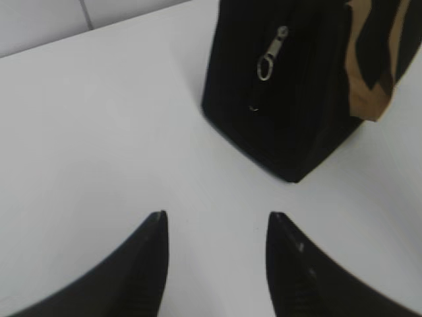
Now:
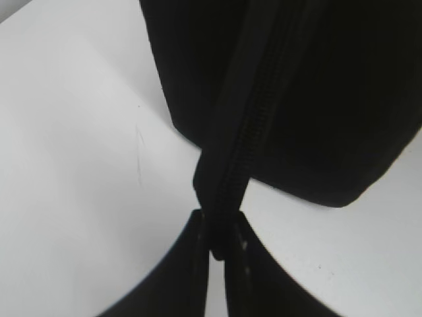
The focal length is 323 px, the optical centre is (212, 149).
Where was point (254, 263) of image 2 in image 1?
on the gripper
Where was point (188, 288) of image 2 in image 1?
on the gripper
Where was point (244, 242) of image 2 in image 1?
on the gripper
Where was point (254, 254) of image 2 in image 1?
on the gripper
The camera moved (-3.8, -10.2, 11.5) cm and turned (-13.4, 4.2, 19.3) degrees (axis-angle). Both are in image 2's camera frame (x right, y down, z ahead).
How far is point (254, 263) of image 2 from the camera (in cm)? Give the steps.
Match in image 1: it moves with the camera, so can't triangulate
Depth ≈ 8.3 cm
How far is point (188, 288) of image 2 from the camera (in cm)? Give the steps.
Match in image 1: it moves with the camera, so can't triangulate
Depth ≈ 7.4 cm
